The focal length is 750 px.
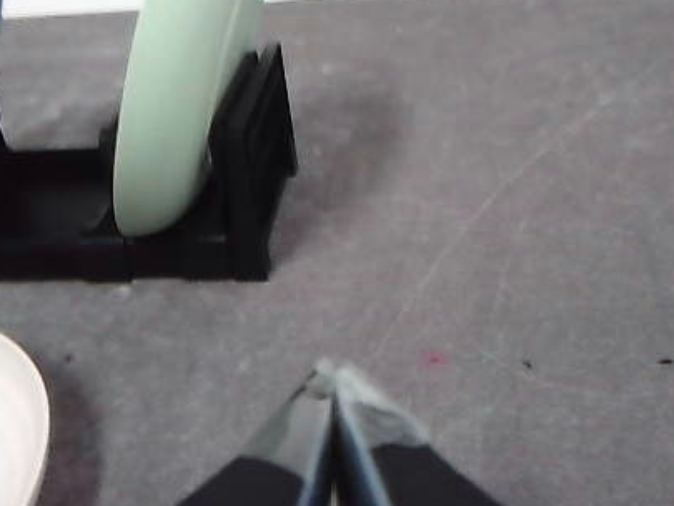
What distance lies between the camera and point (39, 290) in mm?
378

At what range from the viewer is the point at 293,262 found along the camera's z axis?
1.240ft

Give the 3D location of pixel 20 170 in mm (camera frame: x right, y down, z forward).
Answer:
(-196, -51, 465)

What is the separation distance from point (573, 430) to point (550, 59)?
0.37 m

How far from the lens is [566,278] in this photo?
346 millimetres

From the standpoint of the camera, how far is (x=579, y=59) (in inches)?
22.02

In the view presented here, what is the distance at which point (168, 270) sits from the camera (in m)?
0.37

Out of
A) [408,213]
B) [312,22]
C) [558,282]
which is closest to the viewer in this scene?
[558,282]

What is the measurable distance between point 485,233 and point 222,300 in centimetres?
13.7

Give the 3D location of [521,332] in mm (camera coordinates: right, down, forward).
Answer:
(78, 34, 319)

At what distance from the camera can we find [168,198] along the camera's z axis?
32.5cm

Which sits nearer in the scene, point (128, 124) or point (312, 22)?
point (128, 124)

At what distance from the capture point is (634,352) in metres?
0.30

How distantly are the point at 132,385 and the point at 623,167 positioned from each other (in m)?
0.29

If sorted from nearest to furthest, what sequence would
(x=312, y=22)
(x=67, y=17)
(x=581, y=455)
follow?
(x=581, y=455) < (x=312, y=22) < (x=67, y=17)

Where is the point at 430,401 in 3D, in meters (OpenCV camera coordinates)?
(0.036, 0.058, 0.292)

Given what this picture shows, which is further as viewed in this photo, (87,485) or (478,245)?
(478,245)

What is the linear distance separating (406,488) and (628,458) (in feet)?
0.66

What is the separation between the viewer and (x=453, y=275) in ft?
1.17

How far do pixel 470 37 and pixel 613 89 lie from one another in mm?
149

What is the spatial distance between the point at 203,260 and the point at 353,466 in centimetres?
27.6

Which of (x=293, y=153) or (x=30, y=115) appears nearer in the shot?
(x=293, y=153)

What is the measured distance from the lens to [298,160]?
468 mm
